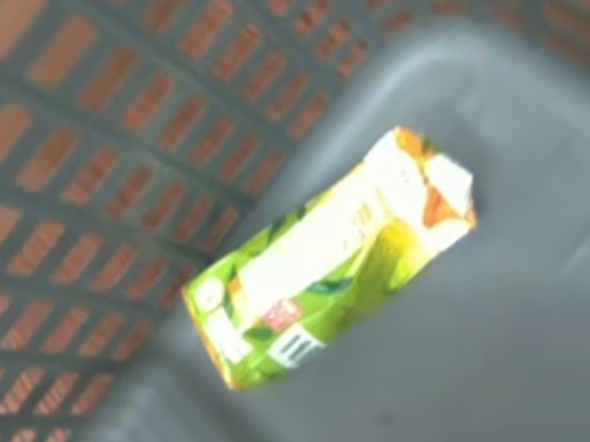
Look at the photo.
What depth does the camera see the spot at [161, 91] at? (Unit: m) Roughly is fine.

about 0.25 metres

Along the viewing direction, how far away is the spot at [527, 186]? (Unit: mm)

about 307 millimetres

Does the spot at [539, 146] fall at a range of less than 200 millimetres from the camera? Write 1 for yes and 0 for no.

0

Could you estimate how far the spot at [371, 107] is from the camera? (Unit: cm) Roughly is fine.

about 34 centimetres

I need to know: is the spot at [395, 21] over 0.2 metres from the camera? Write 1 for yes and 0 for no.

1

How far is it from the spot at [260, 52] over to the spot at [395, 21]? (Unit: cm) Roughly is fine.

about 8 centimetres

